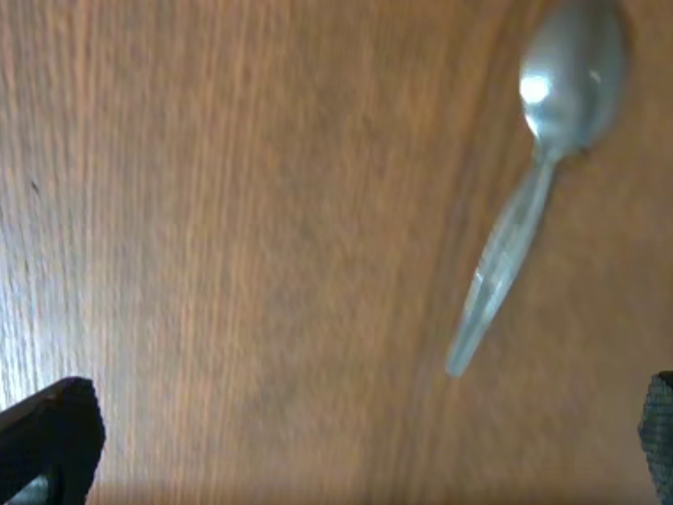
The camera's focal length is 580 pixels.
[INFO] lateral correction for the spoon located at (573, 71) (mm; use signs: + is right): 59
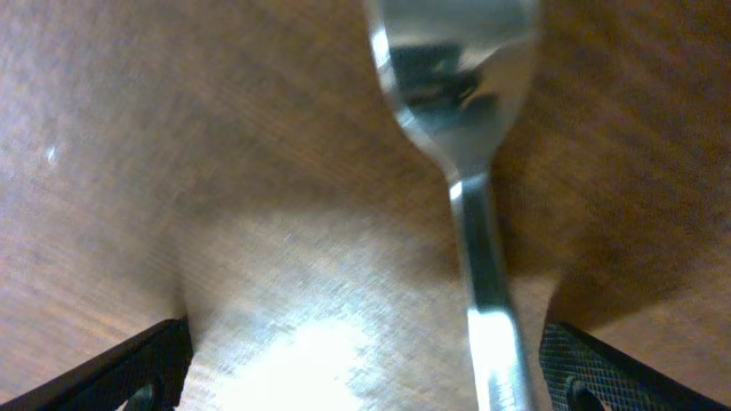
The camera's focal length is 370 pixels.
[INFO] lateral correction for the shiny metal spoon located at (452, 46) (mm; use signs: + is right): 19
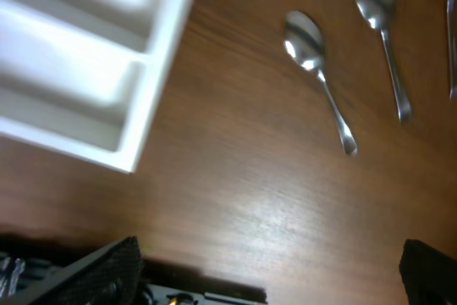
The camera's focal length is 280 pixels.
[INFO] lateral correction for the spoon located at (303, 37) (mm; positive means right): 38
